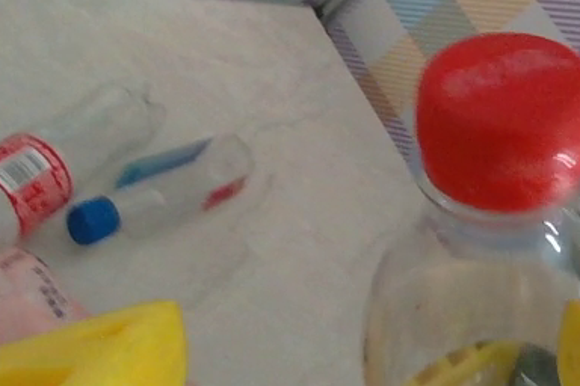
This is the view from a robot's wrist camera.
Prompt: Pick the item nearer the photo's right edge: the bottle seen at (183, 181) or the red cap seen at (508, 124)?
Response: the red cap

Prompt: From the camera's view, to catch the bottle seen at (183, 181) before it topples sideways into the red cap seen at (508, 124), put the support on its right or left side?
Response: right

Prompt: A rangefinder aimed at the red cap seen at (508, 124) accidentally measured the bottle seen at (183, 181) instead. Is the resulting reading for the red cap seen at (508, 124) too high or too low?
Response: too high

